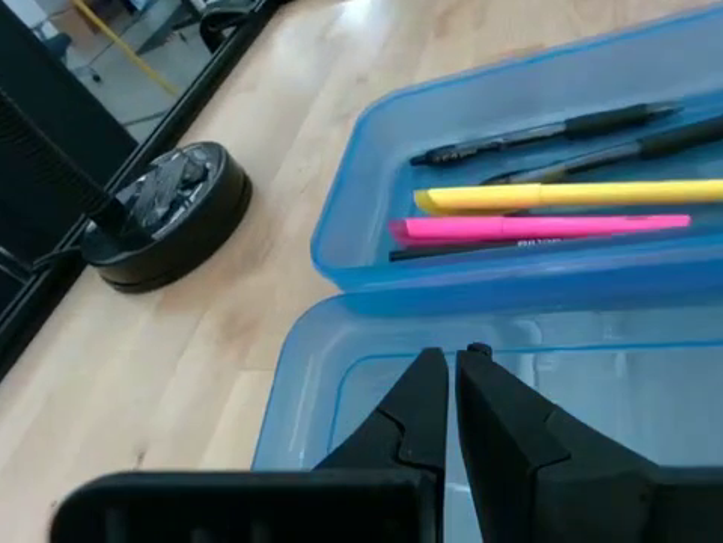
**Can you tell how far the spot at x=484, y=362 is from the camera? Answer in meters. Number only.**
0.095

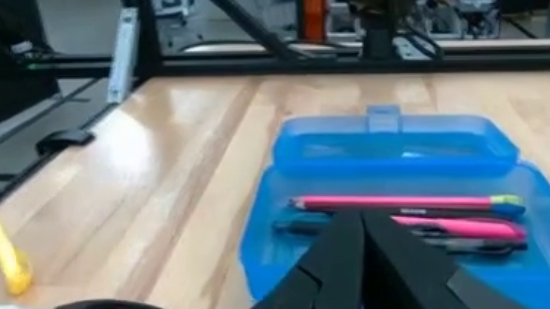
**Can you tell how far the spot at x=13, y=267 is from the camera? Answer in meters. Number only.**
0.347

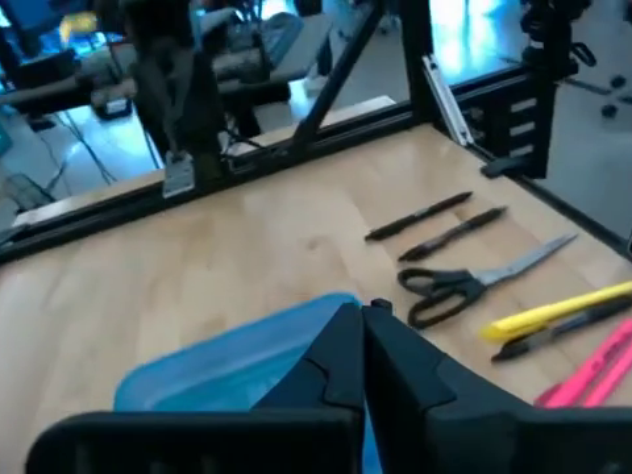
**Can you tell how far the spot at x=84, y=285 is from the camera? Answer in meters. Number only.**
0.606

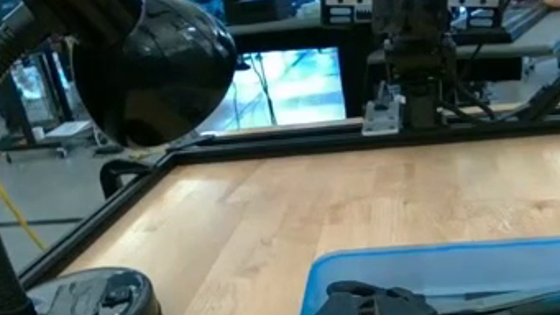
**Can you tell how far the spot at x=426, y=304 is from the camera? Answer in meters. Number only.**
0.387

